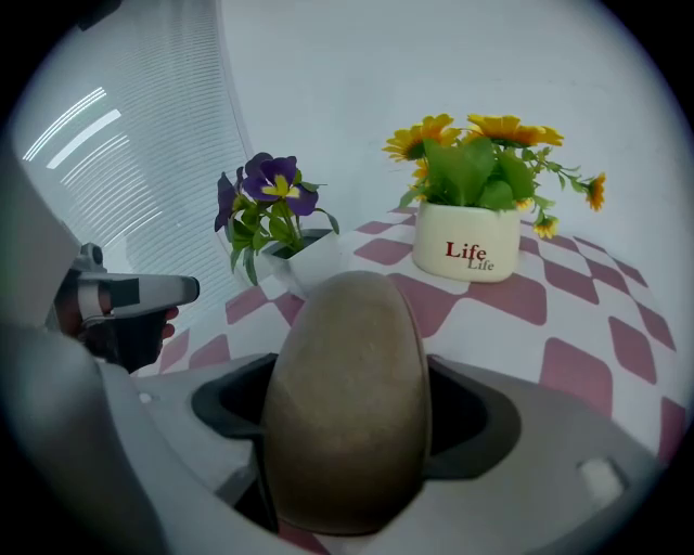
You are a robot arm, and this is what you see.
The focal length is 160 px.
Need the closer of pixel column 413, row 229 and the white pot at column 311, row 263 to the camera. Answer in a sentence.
It's the white pot at column 311, row 263.
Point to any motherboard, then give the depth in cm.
The camera can't see the motherboard from here.
